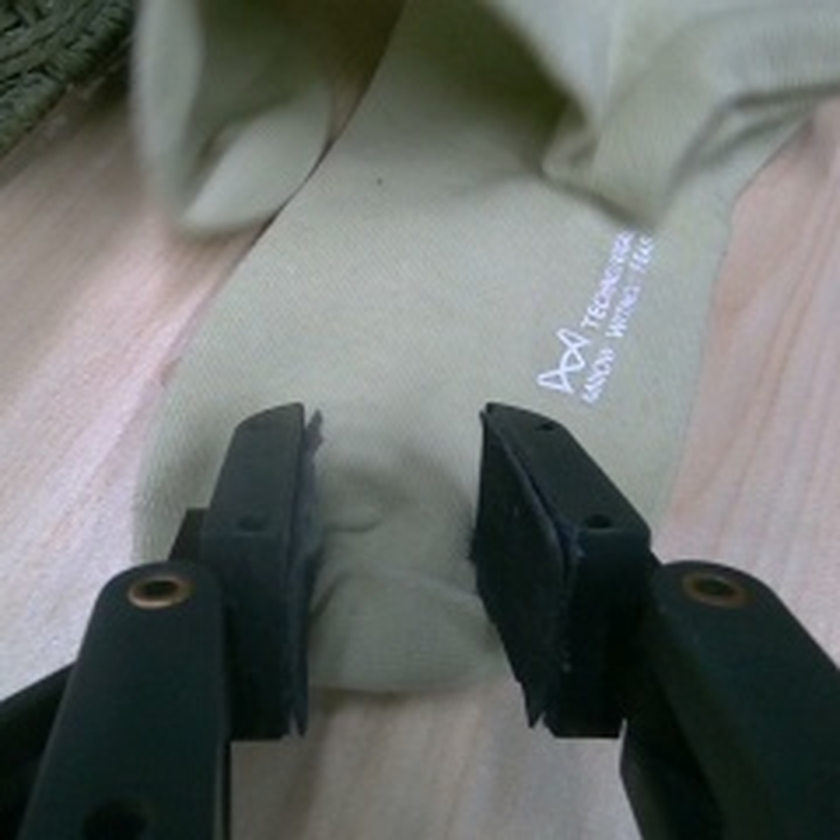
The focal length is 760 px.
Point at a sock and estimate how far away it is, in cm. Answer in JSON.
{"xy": [477, 271], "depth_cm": 12.2}
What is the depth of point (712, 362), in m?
0.13
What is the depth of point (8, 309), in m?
0.12
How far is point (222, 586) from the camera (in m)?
0.07
